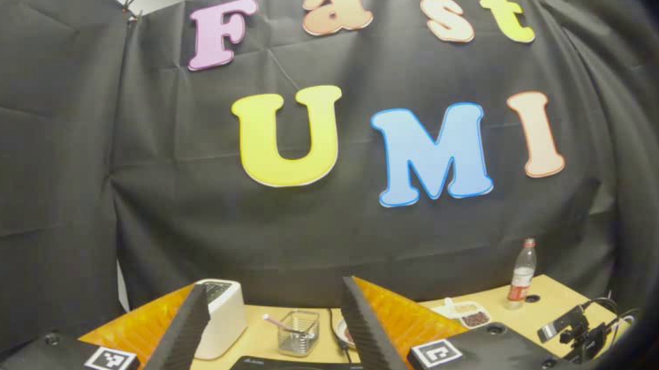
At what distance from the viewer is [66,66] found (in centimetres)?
55.3

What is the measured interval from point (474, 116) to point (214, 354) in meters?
1.062

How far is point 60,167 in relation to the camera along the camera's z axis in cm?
57.2

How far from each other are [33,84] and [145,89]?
1.527ft

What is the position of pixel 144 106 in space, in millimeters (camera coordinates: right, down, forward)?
(-678, -329, 846)

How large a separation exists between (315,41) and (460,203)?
0.776 meters

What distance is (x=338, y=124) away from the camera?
85.2 centimetres

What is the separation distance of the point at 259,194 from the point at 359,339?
778mm

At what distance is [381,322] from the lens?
0.366 feet

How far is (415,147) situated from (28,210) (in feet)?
3.852

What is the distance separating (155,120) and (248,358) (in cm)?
92.4

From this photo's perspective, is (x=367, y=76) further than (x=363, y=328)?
Yes

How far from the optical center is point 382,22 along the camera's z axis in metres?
0.840

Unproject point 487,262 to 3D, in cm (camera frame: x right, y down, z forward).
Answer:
(55.2, 30.4, 82.8)

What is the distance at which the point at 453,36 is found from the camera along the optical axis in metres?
0.837

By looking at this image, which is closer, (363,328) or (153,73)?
(363,328)

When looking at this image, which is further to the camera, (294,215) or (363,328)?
(294,215)

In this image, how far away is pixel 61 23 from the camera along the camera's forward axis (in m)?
0.469

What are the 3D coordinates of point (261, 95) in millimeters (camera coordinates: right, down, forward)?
(-218, -335, 869)

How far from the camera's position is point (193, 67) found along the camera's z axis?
2.885ft

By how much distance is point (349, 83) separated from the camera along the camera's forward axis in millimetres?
859
